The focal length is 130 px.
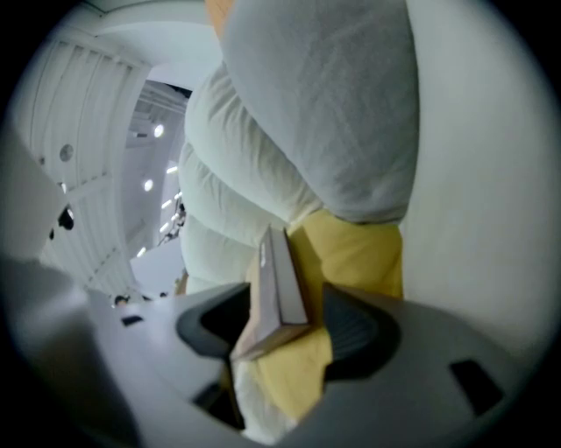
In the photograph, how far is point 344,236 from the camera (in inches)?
5.73

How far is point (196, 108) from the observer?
165mm

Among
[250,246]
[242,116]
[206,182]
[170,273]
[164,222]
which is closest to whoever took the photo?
[242,116]

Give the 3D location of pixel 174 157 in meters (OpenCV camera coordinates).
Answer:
(-5.105, -2.977, 4.848)

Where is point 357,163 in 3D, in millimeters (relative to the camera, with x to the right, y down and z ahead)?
(55, -43, 88)

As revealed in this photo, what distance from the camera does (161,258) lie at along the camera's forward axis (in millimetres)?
3694

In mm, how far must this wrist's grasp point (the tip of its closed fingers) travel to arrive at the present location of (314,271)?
54

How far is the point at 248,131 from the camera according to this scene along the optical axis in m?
0.159

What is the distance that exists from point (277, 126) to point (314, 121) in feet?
0.153

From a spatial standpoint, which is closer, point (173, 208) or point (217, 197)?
point (217, 197)

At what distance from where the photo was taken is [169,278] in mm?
3332

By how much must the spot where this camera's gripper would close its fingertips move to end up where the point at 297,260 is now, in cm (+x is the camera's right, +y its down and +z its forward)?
(2.5, 0.0, 6.4)

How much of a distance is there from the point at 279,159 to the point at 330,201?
93mm

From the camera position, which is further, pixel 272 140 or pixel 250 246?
pixel 250 246

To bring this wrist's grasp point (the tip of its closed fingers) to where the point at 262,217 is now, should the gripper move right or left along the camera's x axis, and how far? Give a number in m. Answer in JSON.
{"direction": "left", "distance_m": 0.040}

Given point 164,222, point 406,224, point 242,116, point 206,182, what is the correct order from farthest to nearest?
point 164,222, point 206,182, point 242,116, point 406,224

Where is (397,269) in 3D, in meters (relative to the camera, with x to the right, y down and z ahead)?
(0.094, 0.041, 0.087)

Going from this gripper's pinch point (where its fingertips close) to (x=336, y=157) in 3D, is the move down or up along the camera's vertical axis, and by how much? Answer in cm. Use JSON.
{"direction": "up", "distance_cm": 10.2}

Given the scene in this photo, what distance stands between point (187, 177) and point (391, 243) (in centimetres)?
41.3

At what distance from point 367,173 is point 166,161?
738.5cm

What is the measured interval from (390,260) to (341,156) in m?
0.097

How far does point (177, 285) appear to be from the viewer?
142.8cm

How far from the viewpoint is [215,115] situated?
153 millimetres

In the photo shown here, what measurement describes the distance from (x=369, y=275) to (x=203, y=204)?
34.4 centimetres

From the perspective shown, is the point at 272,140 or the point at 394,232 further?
the point at 272,140

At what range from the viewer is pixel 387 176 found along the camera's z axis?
83mm

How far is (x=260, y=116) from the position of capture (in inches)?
4.91
